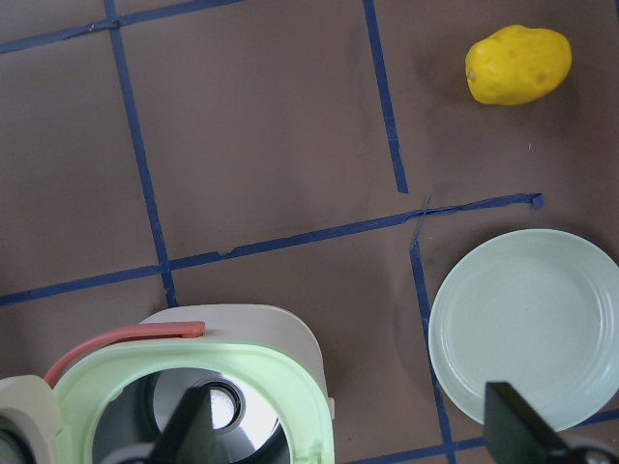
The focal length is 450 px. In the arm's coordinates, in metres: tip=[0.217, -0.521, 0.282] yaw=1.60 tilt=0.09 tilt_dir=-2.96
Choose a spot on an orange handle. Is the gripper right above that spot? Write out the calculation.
Orange handle: pixel (191, 329)
Going straight down, the gripper lands at: (329, 288)
Gap right in the image ≈ -0.096 m
Gap up in the image ≈ -0.006 m
Image right, in the arm's axes = (cos(yaw), sin(yaw)) = (cos(1.60), sin(1.60)) = (-0.029, 1.000)
Image up, in the arm's axes = (-sin(yaw), cos(yaw)) = (-1.000, -0.029)
Move = gap right × image right + gap up × image up = -0.096 × (-0.029, 1.000) + (-0.006) × (-1.000, -0.029) = (0.009, -0.096) m
Target = tip + move = (0.217, -0.521) + (0.009, -0.096) = (0.226, -0.617) m
Distance to move = √(0.009² + (-0.096)²) = 0.096 m
Lined up (within 0.02 m)? 0.096 ≥ 0.02, so no
